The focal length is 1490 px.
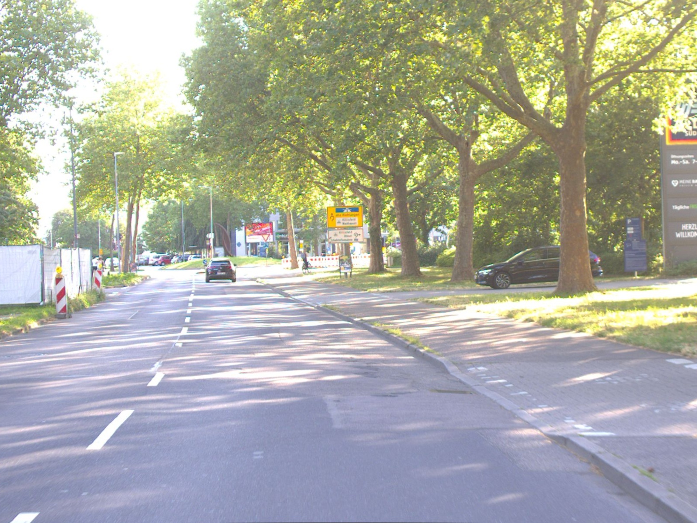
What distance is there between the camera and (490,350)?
2429cm

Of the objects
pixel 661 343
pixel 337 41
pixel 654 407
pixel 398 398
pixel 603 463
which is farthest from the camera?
pixel 337 41

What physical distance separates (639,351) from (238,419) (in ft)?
30.6

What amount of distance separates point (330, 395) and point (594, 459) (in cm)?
633

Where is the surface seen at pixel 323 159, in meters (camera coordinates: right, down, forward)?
(-1.21, -5.00, 73.33)

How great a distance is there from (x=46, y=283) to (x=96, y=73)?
1432 cm

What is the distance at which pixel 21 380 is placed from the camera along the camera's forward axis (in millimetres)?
20601

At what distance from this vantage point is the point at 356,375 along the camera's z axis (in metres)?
20.2

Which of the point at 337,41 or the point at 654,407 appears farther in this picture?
the point at 337,41

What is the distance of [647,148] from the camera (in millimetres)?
63384

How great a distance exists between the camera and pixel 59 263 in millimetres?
45970

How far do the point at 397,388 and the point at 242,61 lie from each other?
51.8 metres

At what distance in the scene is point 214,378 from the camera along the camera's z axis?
19675 millimetres

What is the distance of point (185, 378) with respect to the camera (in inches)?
775

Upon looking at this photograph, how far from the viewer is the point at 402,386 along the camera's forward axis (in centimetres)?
1878

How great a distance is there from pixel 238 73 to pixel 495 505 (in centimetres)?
6103

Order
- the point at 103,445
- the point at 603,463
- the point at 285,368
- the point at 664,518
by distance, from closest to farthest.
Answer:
the point at 664,518
the point at 603,463
the point at 103,445
the point at 285,368

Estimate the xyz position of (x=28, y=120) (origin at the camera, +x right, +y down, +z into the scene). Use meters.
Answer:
(-11.95, -5.22, 55.65)

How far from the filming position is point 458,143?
61.2 metres

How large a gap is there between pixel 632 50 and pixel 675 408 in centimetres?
3679

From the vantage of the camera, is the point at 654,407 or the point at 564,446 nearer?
the point at 564,446

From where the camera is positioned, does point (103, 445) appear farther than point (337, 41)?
No

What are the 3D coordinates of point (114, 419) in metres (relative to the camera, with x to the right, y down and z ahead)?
(-2.28, 1.52, 14.49)
